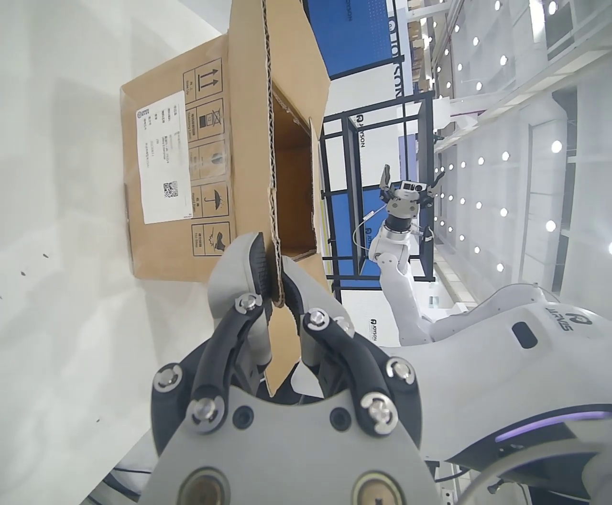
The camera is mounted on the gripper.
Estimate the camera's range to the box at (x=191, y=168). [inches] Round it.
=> 9 inches.
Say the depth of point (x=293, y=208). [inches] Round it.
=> 19 inches.
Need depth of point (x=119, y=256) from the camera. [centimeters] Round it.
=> 26 centimeters.
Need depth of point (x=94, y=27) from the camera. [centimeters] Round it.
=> 22 centimeters.
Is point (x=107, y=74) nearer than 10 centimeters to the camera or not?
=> Nope.
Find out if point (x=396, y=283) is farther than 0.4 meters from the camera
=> Yep.
